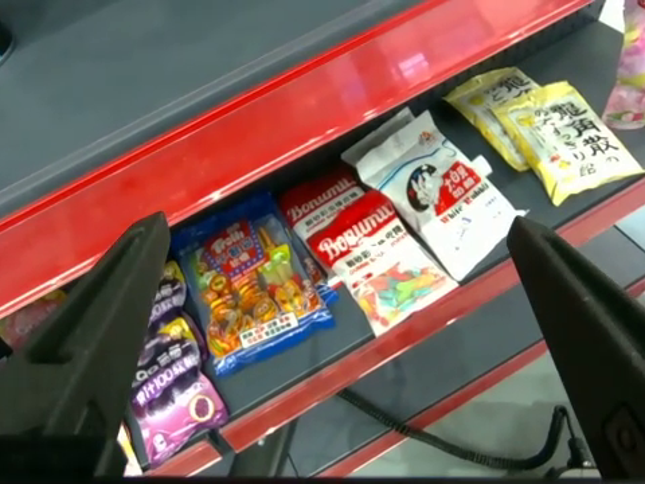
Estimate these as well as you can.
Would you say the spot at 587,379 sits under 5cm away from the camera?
No
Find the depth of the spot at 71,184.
19.5cm
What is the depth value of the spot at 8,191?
19.4cm
